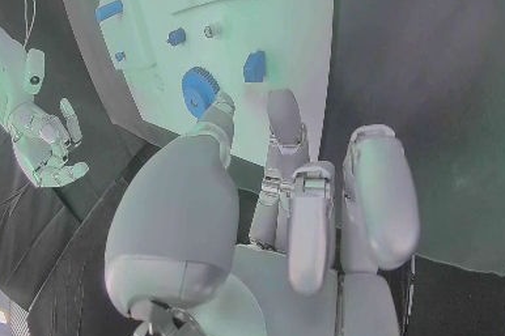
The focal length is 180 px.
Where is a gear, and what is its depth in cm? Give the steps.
Pixel: (199, 88)
Edges: (186, 103), (211, 73)
Apparent size = sqrt((211 - 186)**2 + (103 - 73)**2) = 39 px
Physical size ~ 4.6 cm
Distance from the camera = focal length * physical size / apparent size = 180 * 4.6 / 39 = 21.2 cm
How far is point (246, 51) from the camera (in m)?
0.156
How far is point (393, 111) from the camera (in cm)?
11.4
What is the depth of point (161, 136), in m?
0.383
